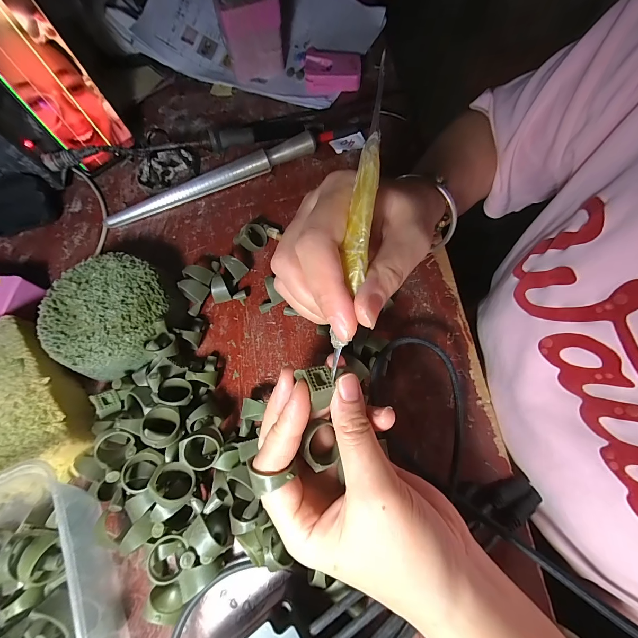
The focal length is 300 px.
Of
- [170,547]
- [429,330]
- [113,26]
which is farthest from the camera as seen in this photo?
[113,26]

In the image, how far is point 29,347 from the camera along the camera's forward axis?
233 mm

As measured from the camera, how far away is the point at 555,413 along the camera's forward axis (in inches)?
7.11

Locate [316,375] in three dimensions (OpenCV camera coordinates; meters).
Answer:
(-0.002, 0.030, 0.160)

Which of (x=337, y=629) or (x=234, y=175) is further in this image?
(x=234, y=175)

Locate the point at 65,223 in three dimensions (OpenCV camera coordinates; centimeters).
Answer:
(-28.2, -10.7, 33.3)

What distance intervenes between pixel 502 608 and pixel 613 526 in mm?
70

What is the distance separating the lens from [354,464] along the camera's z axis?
143 millimetres

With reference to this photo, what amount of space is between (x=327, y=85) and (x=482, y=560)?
490mm

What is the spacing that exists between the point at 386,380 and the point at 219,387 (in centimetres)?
14.0

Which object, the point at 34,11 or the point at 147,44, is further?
the point at 147,44

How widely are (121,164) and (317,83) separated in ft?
0.863

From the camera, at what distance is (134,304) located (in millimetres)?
239

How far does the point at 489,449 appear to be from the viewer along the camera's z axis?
22.6cm

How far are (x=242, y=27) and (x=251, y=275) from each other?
30.3cm

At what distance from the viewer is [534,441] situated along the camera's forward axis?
191 mm

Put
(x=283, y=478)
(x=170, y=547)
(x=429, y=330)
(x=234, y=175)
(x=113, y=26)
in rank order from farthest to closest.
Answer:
(x=113, y=26)
(x=234, y=175)
(x=429, y=330)
(x=170, y=547)
(x=283, y=478)

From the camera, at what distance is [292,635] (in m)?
0.155

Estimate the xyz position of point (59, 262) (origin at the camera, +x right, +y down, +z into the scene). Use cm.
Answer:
(-27.2, -6.0, 31.3)

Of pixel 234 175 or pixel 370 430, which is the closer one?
pixel 370 430

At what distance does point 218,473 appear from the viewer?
0.685 feet

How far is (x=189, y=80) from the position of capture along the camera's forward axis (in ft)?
1.355

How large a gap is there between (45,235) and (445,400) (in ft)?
1.442
